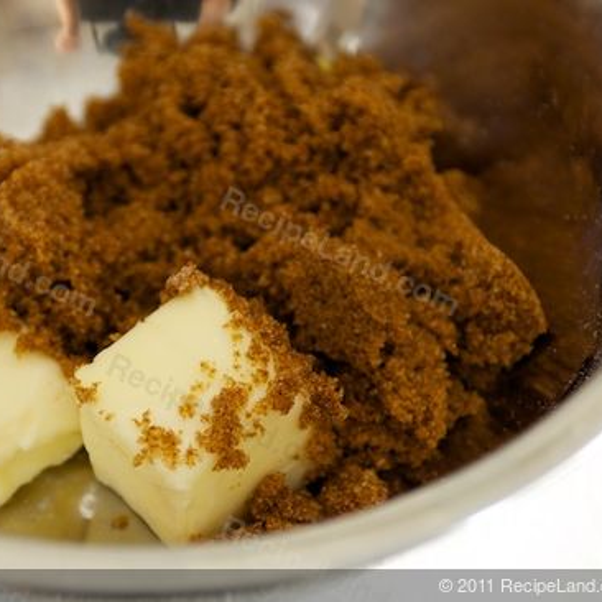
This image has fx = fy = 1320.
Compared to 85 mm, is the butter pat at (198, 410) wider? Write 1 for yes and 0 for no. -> 0
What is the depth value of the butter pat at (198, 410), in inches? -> approximately 9.4 in
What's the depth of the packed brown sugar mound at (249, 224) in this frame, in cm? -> approximately 27.4 cm
